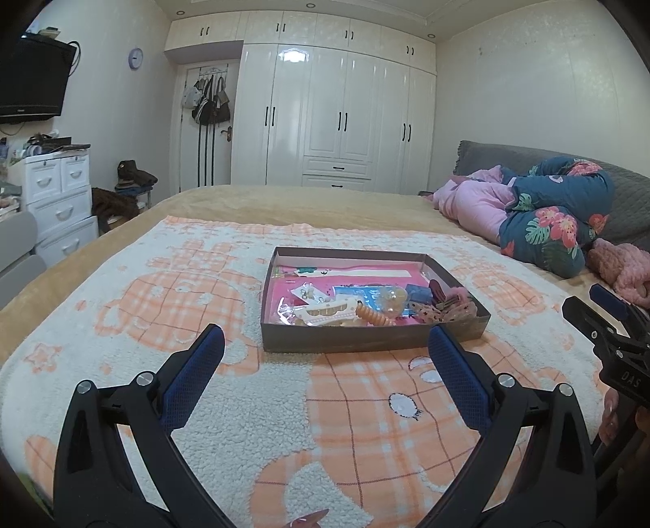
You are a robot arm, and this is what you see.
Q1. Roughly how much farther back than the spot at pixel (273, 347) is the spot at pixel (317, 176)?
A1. 241.1 centimeters

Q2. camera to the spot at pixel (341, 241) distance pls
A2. 59.9 centimeters

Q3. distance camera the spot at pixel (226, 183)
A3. 295.3 centimeters

